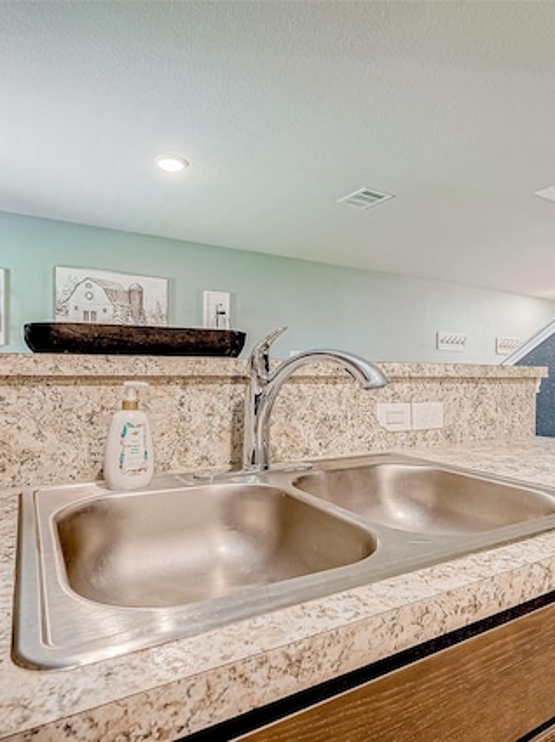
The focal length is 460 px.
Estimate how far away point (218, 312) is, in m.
4.07
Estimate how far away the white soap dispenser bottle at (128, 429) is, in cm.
74.3
